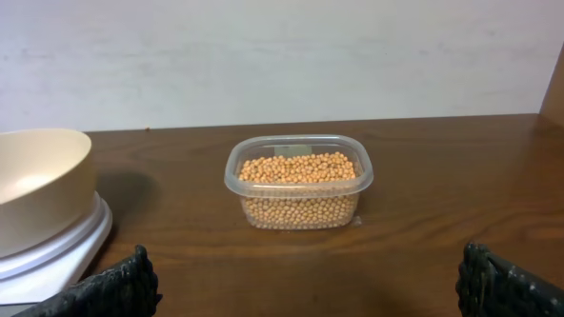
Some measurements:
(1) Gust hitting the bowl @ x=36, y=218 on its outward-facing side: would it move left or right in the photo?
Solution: right
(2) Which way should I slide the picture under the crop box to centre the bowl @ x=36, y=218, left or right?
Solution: right
